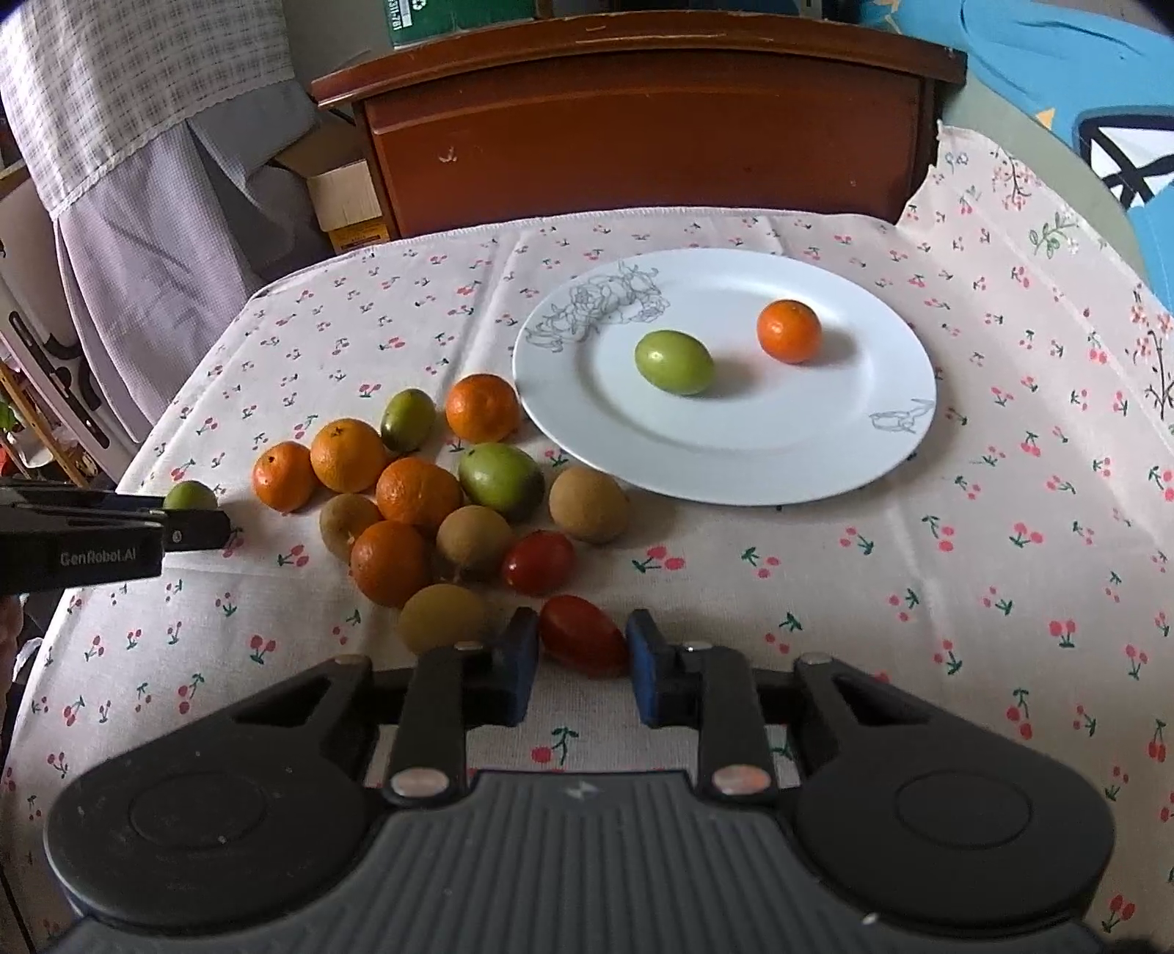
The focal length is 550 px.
- Determine the physical width of the green fruit at pixel (674, 362).
- Close to 37 millimeters.
- Can you estimate how far the white plate at pixel (772, 432) is from the green fruit at pixel (674, 362)?
- The distance is about 51 millimeters.
- Looking at this photo, is the dark wooden headboard at pixel (695, 107) or the orange at pixel (348, 455) farther from where the picture was taken?
- The dark wooden headboard is the more distant one.
